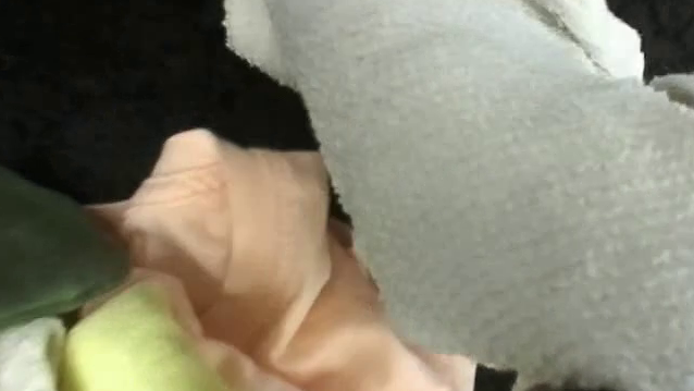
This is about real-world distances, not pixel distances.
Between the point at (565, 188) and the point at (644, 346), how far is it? Just about 3.0 centimetres.
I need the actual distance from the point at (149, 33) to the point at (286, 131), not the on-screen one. About 6.0 centimetres apart.
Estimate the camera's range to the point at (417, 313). Depth: 15.0 centimetres.
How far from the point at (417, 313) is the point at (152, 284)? That's roughly 14.5 centimetres.
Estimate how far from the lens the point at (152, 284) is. About 27.3 centimetres.
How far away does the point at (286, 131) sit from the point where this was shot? It's about 33.3 centimetres away.
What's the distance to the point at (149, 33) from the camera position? I'd estimate 31.6 centimetres.
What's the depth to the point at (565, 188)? Its depth is about 13.3 centimetres.
